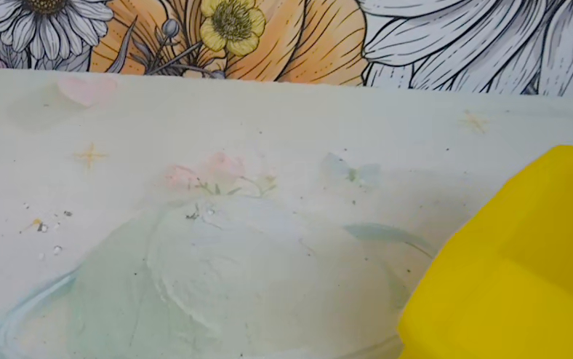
How far is the surface at (249, 308) from me, looking through this camera? Write numbers in words.
Two hundred seventy millimetres
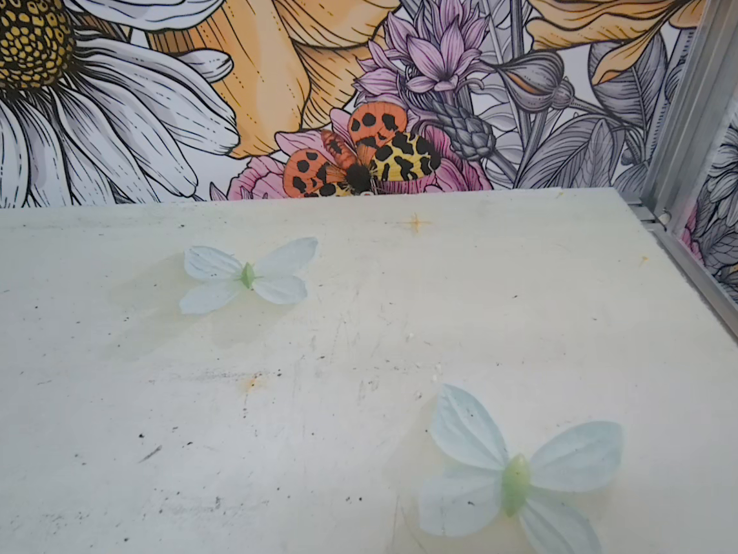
How far is the surface at (131, 232) from me, looking through this camera? Write numbers in words.
Four hundred six millimetres
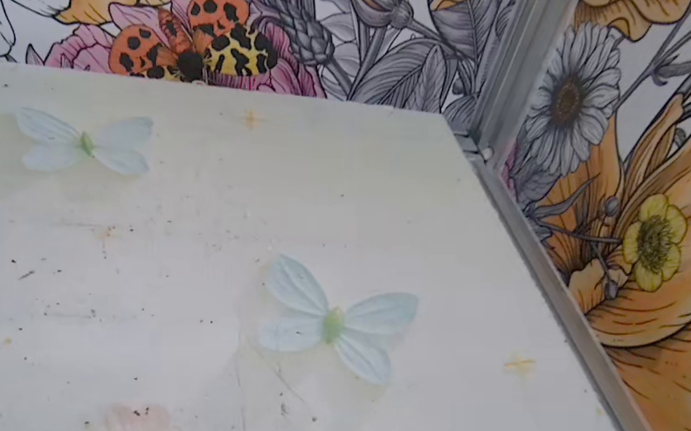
How far is the surface at (282, 142) from me, looking through this camera? Write numbers in words.
Five hundred twelve millimetres
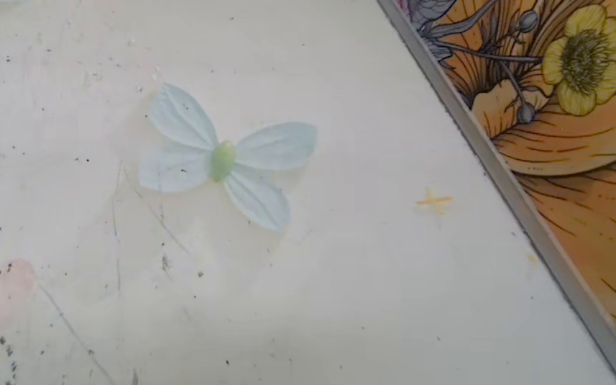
How far is the surface at (469, 61) from me, looking through this camera? Write numbers in words.
Four hundred sixty-seven millimetres
